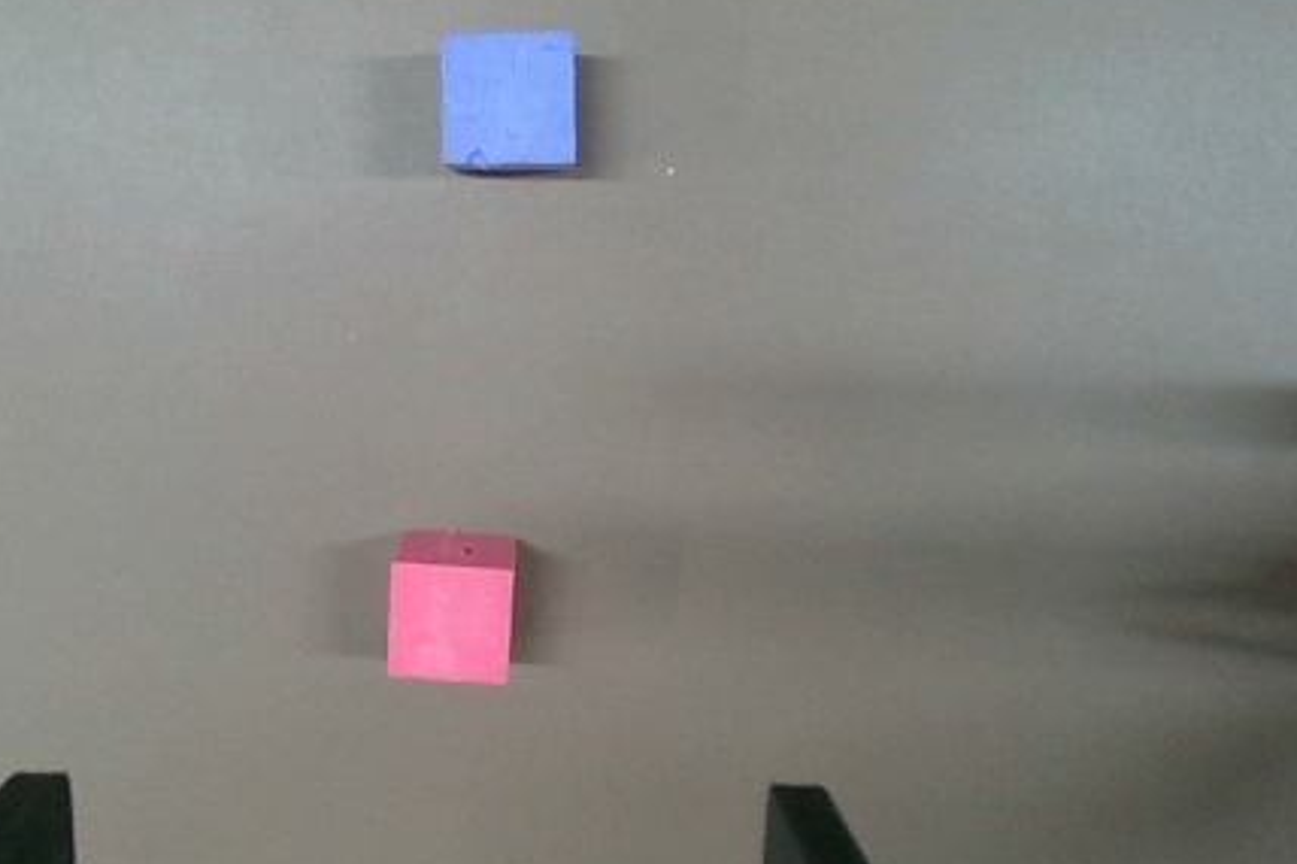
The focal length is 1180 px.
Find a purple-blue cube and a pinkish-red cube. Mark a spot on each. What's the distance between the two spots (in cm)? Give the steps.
Purple-blue cube: pixel (507, 77), depth ~ 53.2 cm
Pinkish-red cube: pixel (456, 577), depth ~ 56.9 cm
Difference in the image plane ~ 23.3 cm
Depth difference = 56.9 - 53.2 = 3.7 cm
Straight-line distance = sqrt(difference in the image plane**2 + depth difference**2) = sqrt(23.3**2 + 3.7**2) = 23.6 cm
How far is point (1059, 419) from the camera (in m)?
0.607
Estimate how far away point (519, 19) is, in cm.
58.4
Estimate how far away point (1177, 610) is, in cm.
62.0
